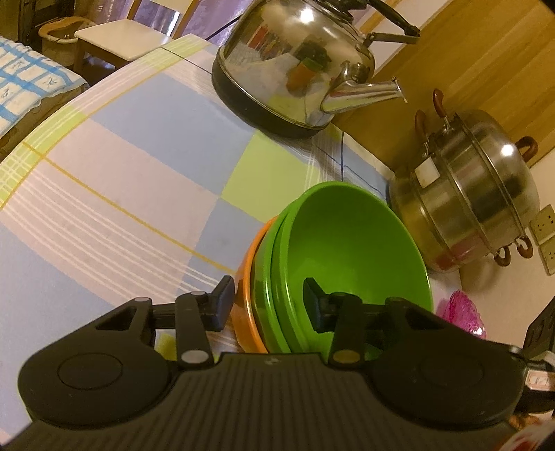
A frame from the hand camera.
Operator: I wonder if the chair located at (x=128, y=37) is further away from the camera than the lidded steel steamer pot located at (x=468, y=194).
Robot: Yes
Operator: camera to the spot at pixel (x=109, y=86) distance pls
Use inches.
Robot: 9.7
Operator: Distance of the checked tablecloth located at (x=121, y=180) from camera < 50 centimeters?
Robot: Yes
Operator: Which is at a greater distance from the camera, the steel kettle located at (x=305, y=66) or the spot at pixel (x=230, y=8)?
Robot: spot at pixel (x=230, y=8)
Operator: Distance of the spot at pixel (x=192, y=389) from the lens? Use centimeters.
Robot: 4.7
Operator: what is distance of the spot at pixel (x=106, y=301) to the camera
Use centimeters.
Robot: 15.8
